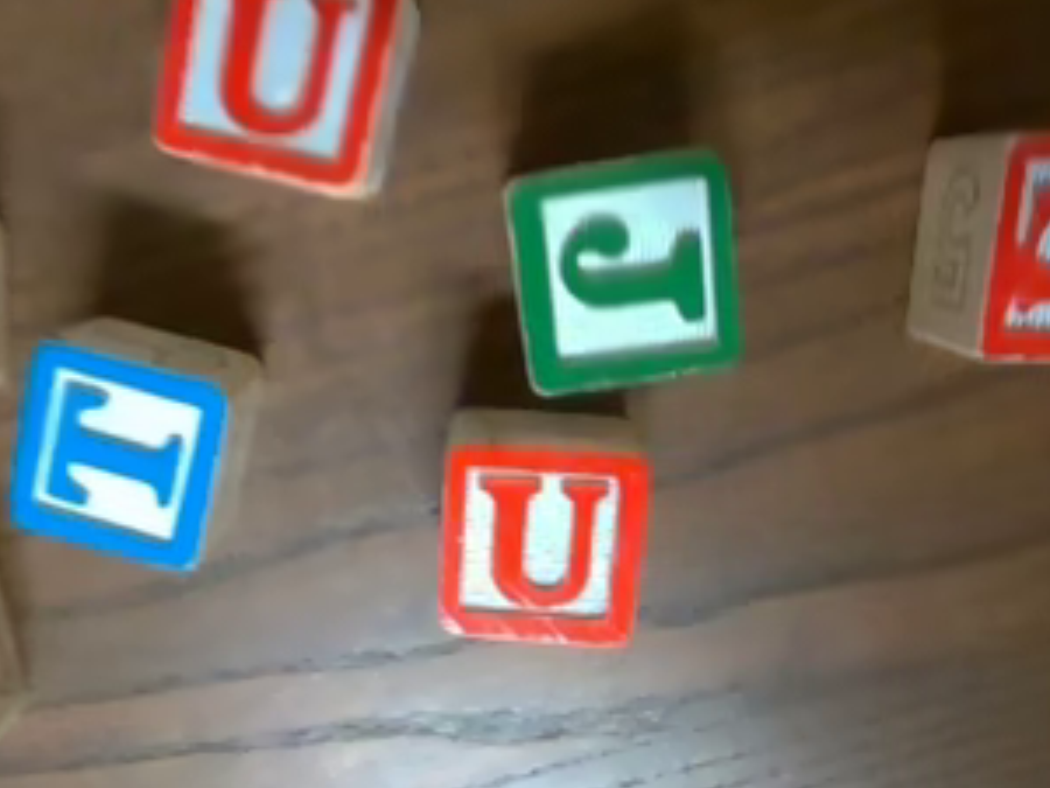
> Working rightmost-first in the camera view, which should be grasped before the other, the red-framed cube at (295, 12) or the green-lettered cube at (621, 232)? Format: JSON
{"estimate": "the green-lettered cube"}
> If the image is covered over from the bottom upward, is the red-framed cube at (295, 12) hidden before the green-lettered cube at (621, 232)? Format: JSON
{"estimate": "no"}
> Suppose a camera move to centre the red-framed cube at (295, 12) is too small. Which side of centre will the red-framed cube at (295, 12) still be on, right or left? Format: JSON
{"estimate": "left"}
